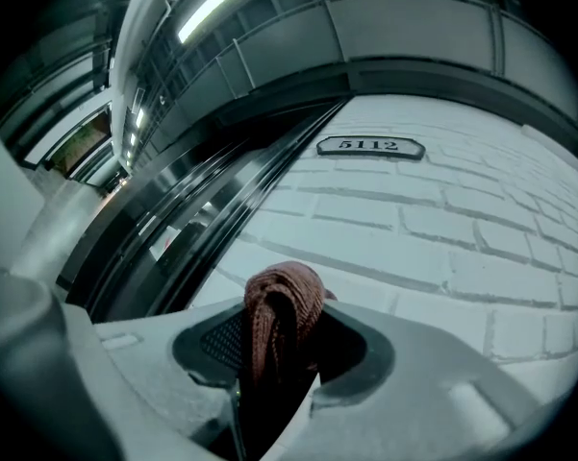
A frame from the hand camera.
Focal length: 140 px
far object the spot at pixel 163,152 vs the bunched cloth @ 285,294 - The spot at pixel 163,152.
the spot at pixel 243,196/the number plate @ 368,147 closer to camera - The spot at pixel 243,196.
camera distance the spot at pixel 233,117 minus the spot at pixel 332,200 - 167.9 cm.
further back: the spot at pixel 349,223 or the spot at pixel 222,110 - The spot at pixel 222,110.
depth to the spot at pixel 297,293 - 7.6 cm.
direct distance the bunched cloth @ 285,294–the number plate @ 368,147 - 37.5 cm.
